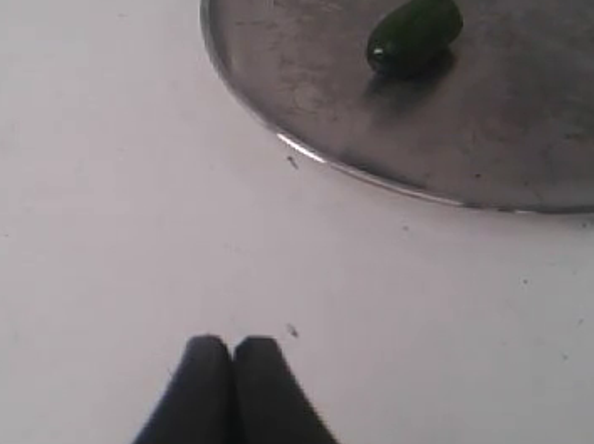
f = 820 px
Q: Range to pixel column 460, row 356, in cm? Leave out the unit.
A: 24.6
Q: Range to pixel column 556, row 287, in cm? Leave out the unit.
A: 26.2
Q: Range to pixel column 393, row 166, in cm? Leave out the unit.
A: 29.8
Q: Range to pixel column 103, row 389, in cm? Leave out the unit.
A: 23.8
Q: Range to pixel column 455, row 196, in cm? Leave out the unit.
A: 28.3
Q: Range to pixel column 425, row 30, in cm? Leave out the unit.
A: 32.5
